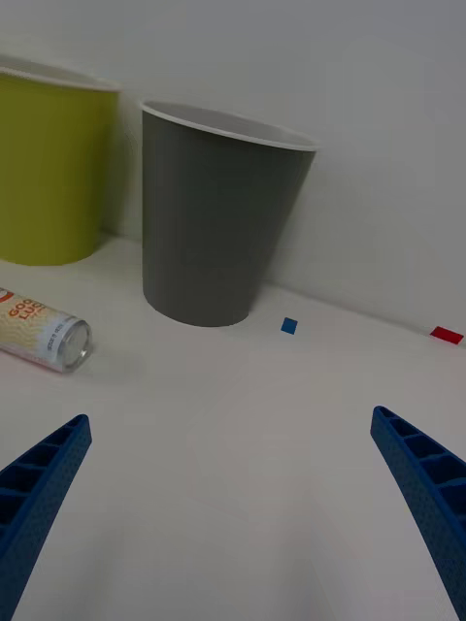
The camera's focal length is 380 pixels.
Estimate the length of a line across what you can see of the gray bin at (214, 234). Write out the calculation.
True size: about 28.4 cm
Edge pixels: (181, 321), (232, 114)
Apparent size = sqrt((232 - 181)^2 + (321 - 114)^2) = 213 px
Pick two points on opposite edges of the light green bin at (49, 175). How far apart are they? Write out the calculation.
True size: about 27.7 cm
Edge pixels: (59, 68), (59, 264)
Apparent size = 264 - 68 = 196 px
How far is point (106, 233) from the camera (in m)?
0.65
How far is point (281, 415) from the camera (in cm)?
38.2
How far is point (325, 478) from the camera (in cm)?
33.1
